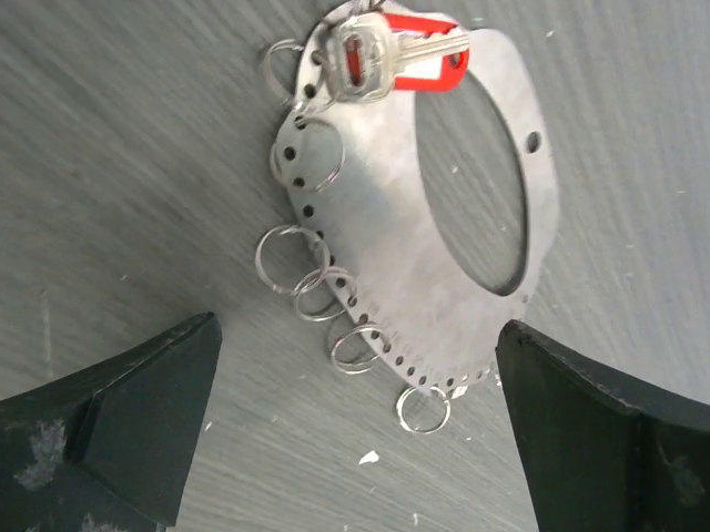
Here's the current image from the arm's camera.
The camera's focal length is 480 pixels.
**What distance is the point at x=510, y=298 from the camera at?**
0.235 m

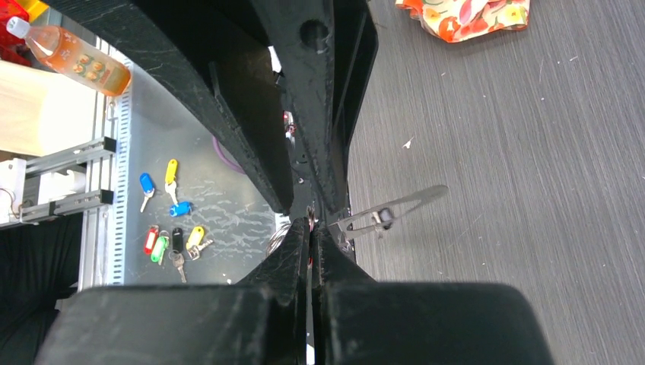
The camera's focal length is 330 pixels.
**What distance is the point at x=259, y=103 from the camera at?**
0.135 m

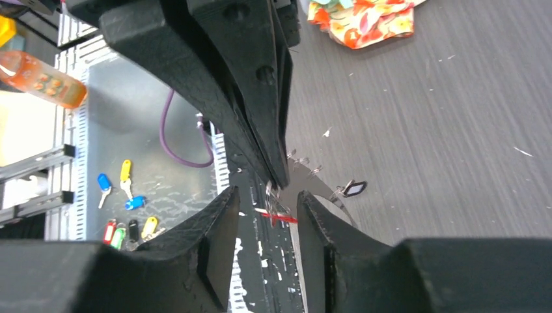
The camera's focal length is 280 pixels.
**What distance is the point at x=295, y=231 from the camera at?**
0.490 m

